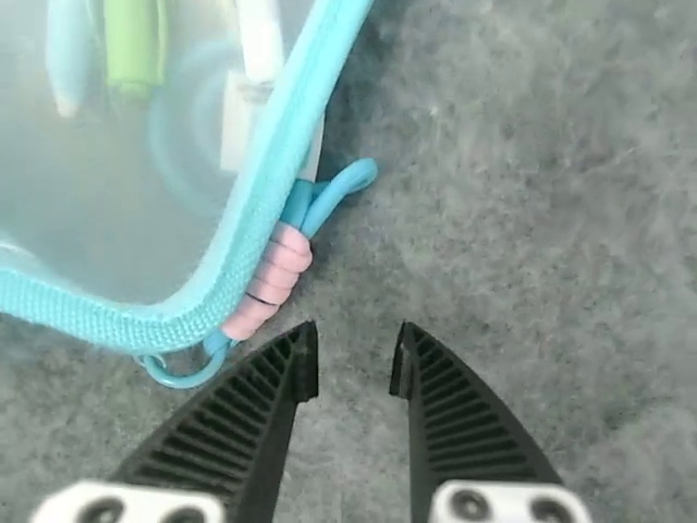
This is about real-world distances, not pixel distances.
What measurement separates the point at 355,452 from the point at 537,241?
0.295 ft

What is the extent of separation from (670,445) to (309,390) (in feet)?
0.430

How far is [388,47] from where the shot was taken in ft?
0.509

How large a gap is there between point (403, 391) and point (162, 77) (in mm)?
113

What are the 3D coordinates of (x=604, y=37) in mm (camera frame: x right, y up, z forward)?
(82, 75, 165)

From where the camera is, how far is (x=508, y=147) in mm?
161

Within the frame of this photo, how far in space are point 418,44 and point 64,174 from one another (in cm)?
11.5

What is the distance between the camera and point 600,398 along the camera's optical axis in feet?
0.540

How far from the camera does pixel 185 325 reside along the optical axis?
0.412 feet

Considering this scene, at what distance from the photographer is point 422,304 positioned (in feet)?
0.514

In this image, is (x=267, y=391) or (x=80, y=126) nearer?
(x=267, y=391)

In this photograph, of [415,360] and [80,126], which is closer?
[415,360]

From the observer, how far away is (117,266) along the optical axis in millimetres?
147

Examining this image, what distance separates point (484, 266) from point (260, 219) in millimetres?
74

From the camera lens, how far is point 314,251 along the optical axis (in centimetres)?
15.3

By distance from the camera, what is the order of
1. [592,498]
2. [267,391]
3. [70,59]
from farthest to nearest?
1. [592,498]
2. [70,59]
3. [267,391]

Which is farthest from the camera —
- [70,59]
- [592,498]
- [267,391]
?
[592,498]

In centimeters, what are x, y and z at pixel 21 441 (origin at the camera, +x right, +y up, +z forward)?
(-9.9, -5.3, 14.3)

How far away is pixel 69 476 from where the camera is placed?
145 millimetres

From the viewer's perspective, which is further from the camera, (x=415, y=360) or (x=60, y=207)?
(x=60, y=207)

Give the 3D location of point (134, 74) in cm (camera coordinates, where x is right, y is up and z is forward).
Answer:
(-6.5, 5.4, 14.3)

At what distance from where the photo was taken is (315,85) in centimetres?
12.8

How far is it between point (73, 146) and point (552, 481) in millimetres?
148
